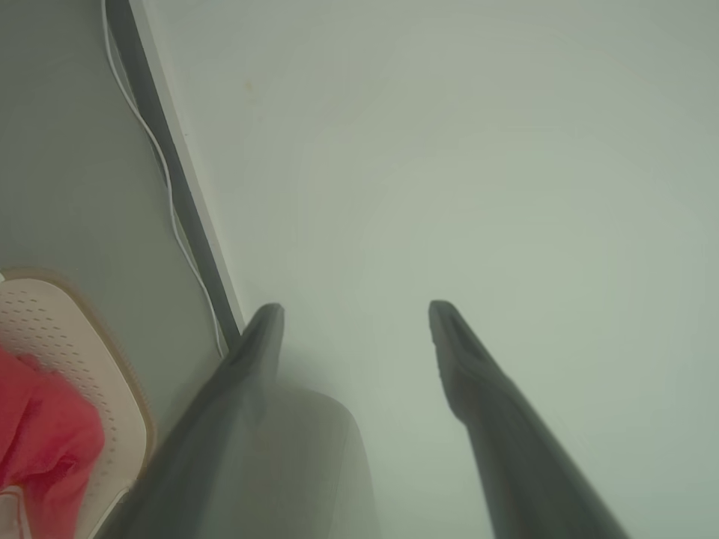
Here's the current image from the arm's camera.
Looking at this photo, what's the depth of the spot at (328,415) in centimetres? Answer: 73.6 cm
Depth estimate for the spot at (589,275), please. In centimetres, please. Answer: 66.9 cm
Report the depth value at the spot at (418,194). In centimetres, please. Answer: 65.8 cm
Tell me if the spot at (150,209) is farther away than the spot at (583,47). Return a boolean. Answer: true
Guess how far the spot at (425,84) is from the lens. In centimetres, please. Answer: 57.8 cm
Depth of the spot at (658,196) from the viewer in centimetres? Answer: 59.0 cm
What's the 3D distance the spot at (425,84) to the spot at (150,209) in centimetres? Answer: 52.7 cm
